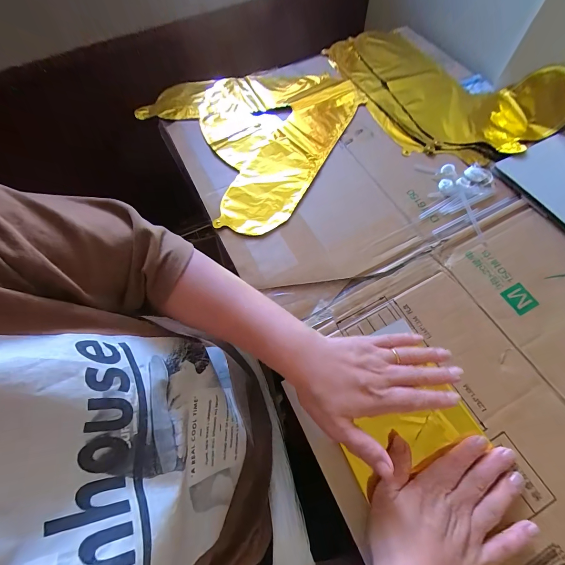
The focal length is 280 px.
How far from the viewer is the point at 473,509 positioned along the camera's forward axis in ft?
0.817

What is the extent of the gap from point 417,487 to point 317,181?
39.5 cm

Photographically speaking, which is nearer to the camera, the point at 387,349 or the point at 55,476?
the point at 55,476

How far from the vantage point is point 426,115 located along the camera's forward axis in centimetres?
49.5

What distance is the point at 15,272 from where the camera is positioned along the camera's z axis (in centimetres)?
17.4

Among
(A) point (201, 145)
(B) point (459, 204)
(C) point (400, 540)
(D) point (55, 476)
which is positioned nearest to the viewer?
(D) point (55, 476)

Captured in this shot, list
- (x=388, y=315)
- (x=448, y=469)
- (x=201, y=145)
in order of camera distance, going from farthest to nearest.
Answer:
1. (x=201, y=145)
2. (x=388, y=315)
3. (x=448, y=469)

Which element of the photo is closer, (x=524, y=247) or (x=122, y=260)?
(x=122, y=260)

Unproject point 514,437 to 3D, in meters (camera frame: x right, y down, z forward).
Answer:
(0.239, 0.159, 0.285)

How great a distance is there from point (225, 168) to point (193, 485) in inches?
16.59

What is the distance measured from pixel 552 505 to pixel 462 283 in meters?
0.230

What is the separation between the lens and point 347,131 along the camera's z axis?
483 millimetres

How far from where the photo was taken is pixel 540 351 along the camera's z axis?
1.034 feet

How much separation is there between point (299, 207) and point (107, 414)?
0.336 meters

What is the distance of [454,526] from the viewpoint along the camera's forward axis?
238mm

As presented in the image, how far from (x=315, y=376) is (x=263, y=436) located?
243 mm

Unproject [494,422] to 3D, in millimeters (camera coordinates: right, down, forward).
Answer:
(223, 147, 291)

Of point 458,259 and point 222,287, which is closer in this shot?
point 222,287

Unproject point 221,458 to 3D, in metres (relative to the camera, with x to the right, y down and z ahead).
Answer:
(-0.069, 0.198, 0.312)

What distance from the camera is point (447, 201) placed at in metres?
0.407

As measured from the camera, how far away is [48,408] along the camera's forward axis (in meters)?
0.159

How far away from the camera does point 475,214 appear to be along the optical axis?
0.400 meters

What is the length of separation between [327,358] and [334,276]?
0.462 feet
